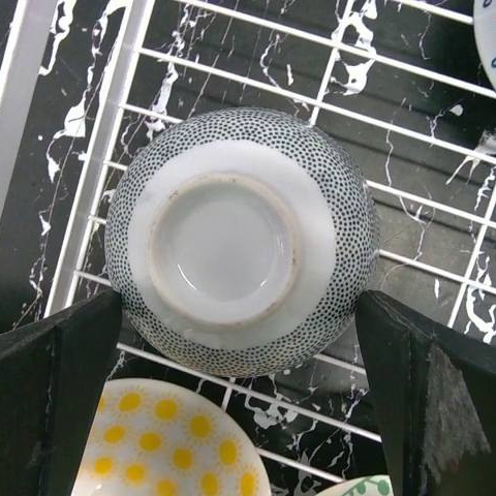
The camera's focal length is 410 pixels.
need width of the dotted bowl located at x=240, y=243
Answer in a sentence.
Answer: The breadth of the dotted bowl located at x=240, y=243 is about 9.3 centimetres.
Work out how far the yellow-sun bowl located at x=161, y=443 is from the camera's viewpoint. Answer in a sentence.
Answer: Looking through the camera, the yellow-sun bowl located at x=161, y=443 is about 16.1 centimetres away.
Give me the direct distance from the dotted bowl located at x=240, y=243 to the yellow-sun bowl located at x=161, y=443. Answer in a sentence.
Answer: Going straight from the dotted bowl located at x=240, y=243 to the yellow-sun bowl located at x=161, y=443 covers 9.1 centimetres.
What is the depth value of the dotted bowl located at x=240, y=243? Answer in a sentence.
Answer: Seen from the camera, the dotted bowl located at x=240, y=243 lies at a depth of 13.1 centimetres.
